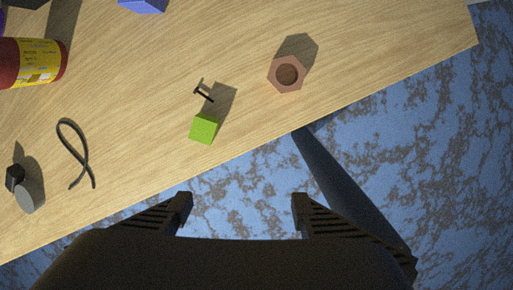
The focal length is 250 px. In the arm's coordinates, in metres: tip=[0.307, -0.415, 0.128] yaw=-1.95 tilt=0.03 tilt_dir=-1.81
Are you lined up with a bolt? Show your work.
Bolt: at (202, 94)
Where the gripper would land: (248, 127)
Error right in the picture ≈ -0.052 m
Error up in the picture ≈ 0.041 m
Picture right, in the arm's axes = (cos(yaw), sin(yaw)) = (cos(-1.95), sin(-1.95)) = (-0.370, -0.929)
Picture up, in the arm's axes = (-sin(yaw), cos(yaw)) = (0.929, -0.370)
Move = error right × picture right + error up × picture up = -0.052 × (-0.370, -0.929) + 0.041 × (0.929, -0.370) = (0.057, 0.033) m
Target = tip + move = (0.307, -0.415) + (0.057, 0.033) = (0.364, -0.382) m
Length of the move = √(0.057² + 0.033²) = 0.066 m
Lined up (within 0.02 m)? 0.066 ≥ 0.02, so no
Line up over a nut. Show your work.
Nut: at (298, 74)
Where the gripper would land: (248, 127)
Error right in the picture ≈ 0.055 m
Error up in the picture ≈ 0.062 m
Picture right, in the arm's axes = (cos(yaw), sin(yaw)) = (cos(-1.95), sin(-1.95)) = (-0.370, -0.929)
Picture up, in the arm's axes = (-sin(yaw), cos(yaw)) = (0.929, -0.370)
Move = error right × picture right + error up × picture up = 0.055 × (-0.370, -0.929) + 0.062 × (0.929, -0.370) = (0.037, -0.074) m
Target = tip + move = (0.307, -0.415) + (0.037, -0.074) = (0.344, -0.489) m
Length of the move = √(0.037² + (-0.074)²) = 0.083 m
Lined up already (within 0.02 m)? 0.083 ≥ 0.02, so no
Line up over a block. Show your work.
Block: at (204, 128)
Where the gripper would land: (248, 127)
Error right in the picture ≈ -0.048 m
Error up in the picture ≈ 0.005 m
Picture right, in the arm's axes = (cos(yaw), sin(yaw)) = (cos(-1.95), sin(-1.95)) = (-0.370, -0.929)
Picture up, in the arm's axes = (-sin(yaw), cos(yaw)) = (0.929, -0.370)
Move = error right × picture right + error up × picture up = -0.048 × (-0.370, -0.929) + 0.005 × (0.929, -0.370) = (0.022, 0.043) m
Target = tip + move = (0.307, -0.415) + (0.022, 0.043) = (0.329, -0.372) m
Length of the move = √(0.022² + 0.043²) = 0.048 m
Lined up already (within 0.02 m)? 0.048 ≥ 0.02, so no
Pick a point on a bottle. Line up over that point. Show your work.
Bottle: at (31, 61)
Where the gripper would land: (248, 127)
Error right in the picture ≈ -0.252 m
Error up in the picture ≈ 0.103 m
Picture right, in the arm's axes = (cos(yaw), sin(yaw)) = (cos(-1.95), sin(-1.95)) = (-0.370, -0.929)
Picture up, in the arm's axes = (-sin(yaw), cos(yaw)) = (0.929, -0.370)
Move = error right × picture right + error up × picture up = -0.252 × (-0.370, -0.929) + 0.103 × (0.929, -0.370) = (0.189, 0.196) m
Target = tip + move = (0.307, -0.415) + (0.189, 0.196) = (0.496, -0.219) m
Length of the move = √(0.189² + 0.196²) = 0.272 m
Lined up already (within 0.02 m)? 0.272 ≥ 0.02, so no
